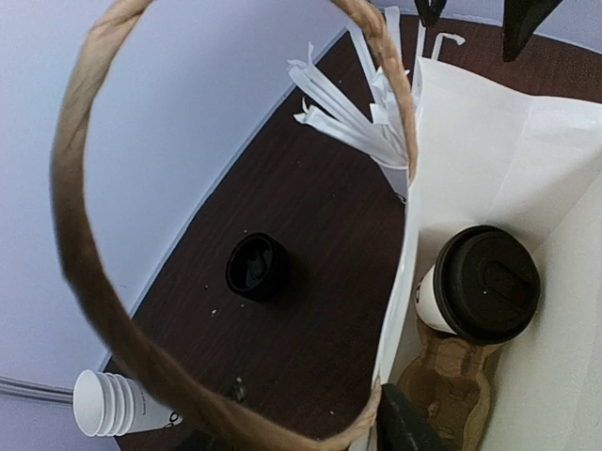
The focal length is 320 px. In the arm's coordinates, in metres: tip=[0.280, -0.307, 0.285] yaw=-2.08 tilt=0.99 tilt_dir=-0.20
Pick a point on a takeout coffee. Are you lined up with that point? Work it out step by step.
Takeout coffee: pixel (499, 272)
Going straight down, the gripper lands at: (414, 390)
Error right in the picture ≈ 0.085 m
Error up in the picture ≈ 0.070 m
Picture right, in the arm's axes = (cos(yaw), sin(yaw)) = (cos(-2.08), sin(-2.08)) = (-0.487, -0.873)
Picture up, in the arm's axes = (-sin(yaw), cos(yaw)) = (0.873, -0.487)
Move = error right · picture right + error up · picture up = 0.085 · (-0.487, -0.873) + 0.070 · (0.873, -0.487) = (0.020, -0.108) m
Target = tip + move = (0.280, -0.307) + (0.020, -0.108) = (0.300, -0.415) m
Length of the move = √(0.020² + (-0.108)²) = 0.110 m
Lined up (within 0.02 m)? 0.110 ≥ 0.02, so no
